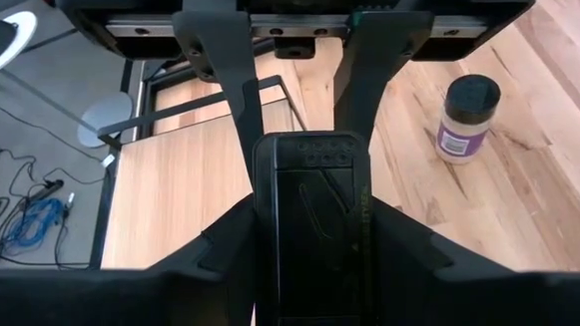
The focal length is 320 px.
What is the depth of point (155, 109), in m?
0.595
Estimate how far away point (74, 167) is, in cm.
191.1
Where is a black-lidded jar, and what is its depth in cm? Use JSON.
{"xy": [472, 99], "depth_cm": 29.8}
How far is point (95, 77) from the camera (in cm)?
229.3
